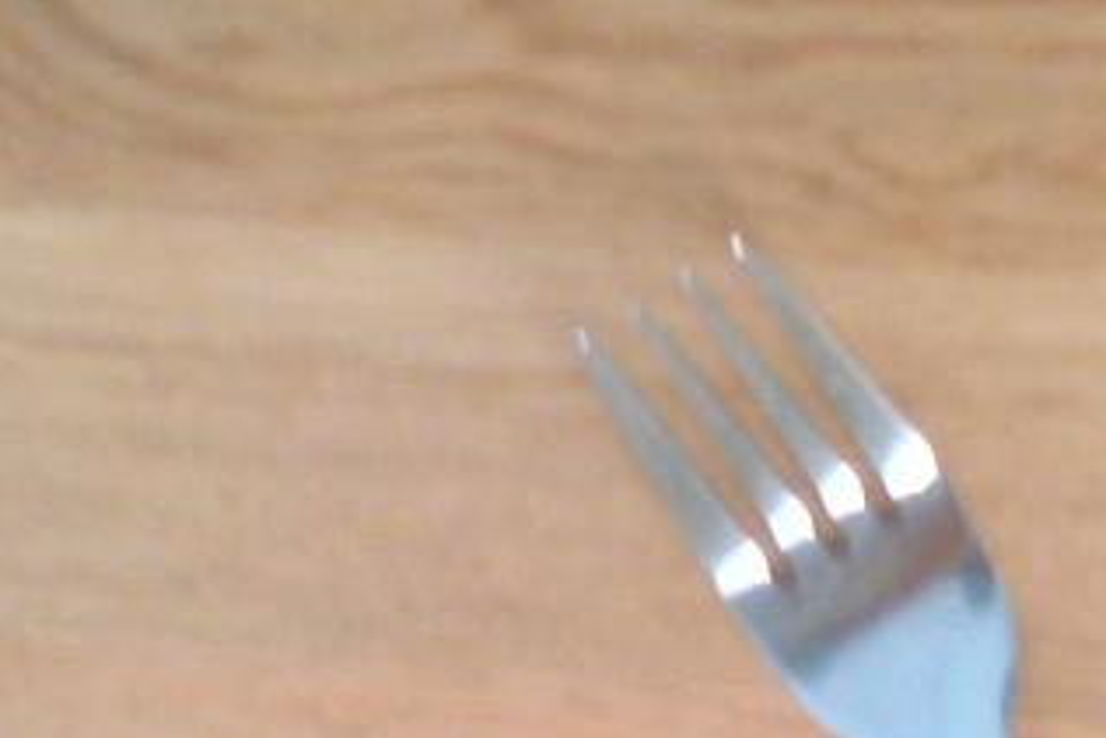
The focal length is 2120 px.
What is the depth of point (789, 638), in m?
0.235
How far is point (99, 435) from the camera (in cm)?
24.4
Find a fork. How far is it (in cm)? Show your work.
Pixel: (876, 606)
Edge pixels: (786, 679), (988, 561)
Size in pixels = √((988 − 786)² + (679 − 561)²) = 234 px
True size ≈ 2.6 cm
Depth = focal length × true size / size in pixels = 2120 × 2.6 / 234 = 23.6 cm
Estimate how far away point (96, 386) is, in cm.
24.5
